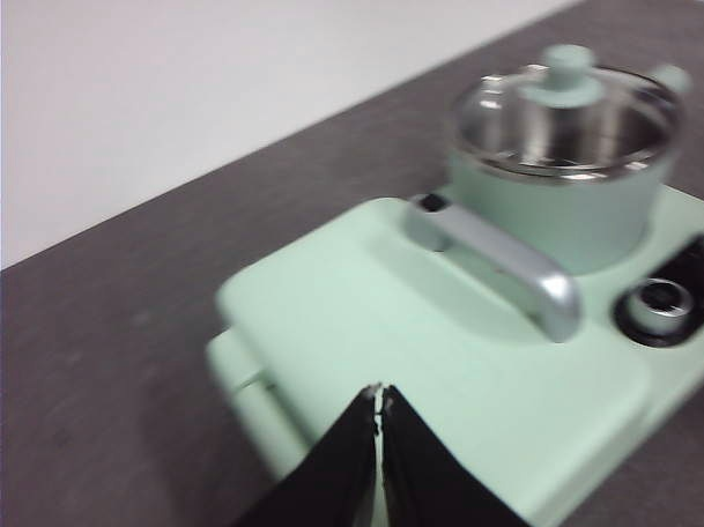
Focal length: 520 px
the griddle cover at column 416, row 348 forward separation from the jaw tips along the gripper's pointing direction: 17.1 centimeters.
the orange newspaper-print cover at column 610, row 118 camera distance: Orange newspaper-print cover not visible.
